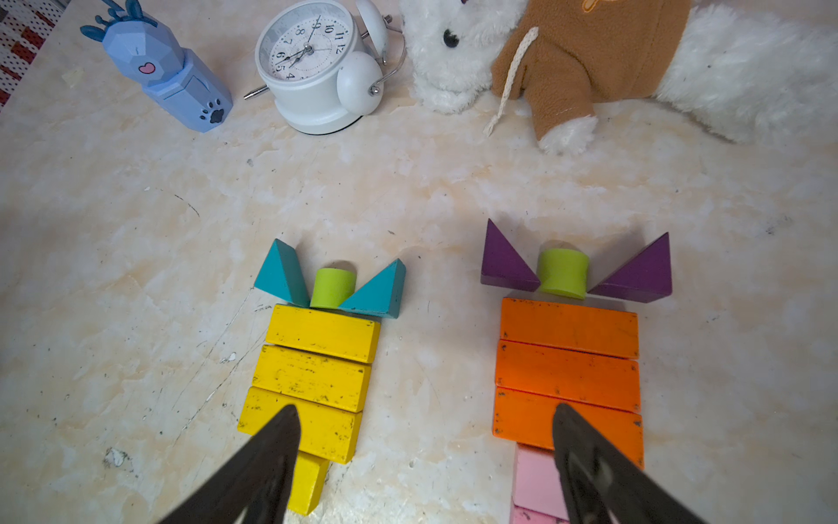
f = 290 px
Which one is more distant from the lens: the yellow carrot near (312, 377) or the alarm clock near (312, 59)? The alarm clock
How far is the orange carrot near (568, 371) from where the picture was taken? Roughly 19.8 centimeters
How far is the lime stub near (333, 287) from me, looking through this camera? Roughly 24.2 centimeters
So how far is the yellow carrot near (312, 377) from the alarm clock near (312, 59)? Roughly 26.7 centimeters
